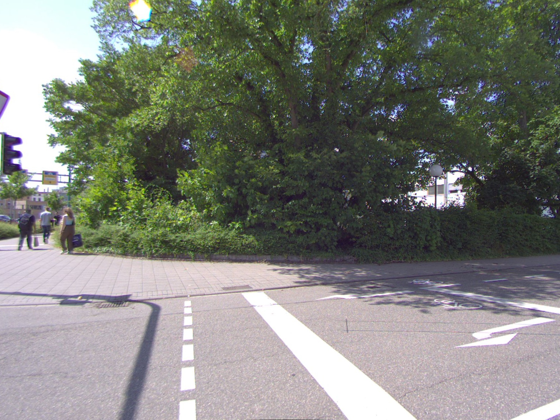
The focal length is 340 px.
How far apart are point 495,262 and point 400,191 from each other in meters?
4.58

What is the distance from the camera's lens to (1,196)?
89.7 ft

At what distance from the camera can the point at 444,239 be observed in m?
14.1

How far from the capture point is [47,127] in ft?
75.9

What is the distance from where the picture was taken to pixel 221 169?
41.8 feet

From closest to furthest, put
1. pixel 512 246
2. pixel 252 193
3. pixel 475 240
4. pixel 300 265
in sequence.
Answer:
pixel 300 265 < pixel 252 193 < pixel 475 240 < pixel 512 246

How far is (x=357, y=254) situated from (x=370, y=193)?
223 cm

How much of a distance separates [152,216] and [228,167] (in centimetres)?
339

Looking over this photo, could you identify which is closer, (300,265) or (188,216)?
(300,265)

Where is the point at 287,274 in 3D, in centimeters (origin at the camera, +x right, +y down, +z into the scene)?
(21, 179, 994)

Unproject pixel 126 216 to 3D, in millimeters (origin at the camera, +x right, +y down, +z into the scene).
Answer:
(-6238, 238, 14227)

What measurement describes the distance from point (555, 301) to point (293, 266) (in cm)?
686

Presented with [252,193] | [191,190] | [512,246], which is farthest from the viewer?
[512,246]

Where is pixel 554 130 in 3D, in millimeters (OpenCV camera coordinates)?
(14587, -4077, 17915)

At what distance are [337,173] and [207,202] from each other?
4.86 m

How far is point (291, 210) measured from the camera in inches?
478

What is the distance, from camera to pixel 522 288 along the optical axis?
8.10 meters

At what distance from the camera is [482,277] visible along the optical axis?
391 inches

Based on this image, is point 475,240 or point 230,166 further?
point 475,240

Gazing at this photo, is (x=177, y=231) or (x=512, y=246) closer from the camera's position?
(x=177, y=231)

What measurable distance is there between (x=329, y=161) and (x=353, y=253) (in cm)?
330

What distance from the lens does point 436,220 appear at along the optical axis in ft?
45.2

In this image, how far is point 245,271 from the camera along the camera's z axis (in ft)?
34.0
